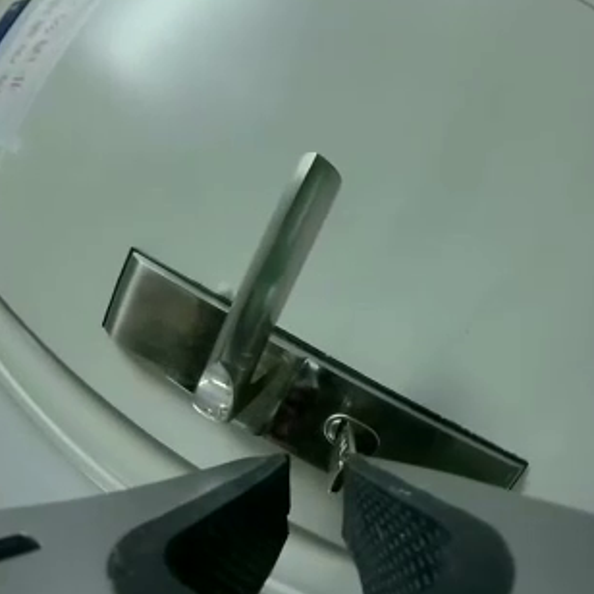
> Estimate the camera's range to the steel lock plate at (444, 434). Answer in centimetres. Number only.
16.8
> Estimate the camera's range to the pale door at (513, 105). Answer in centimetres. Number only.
16.0
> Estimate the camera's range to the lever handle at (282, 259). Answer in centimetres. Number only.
11.7
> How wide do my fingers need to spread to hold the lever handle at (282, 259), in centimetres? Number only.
2.0
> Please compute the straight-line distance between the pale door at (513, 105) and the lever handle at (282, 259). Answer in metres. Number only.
0.206
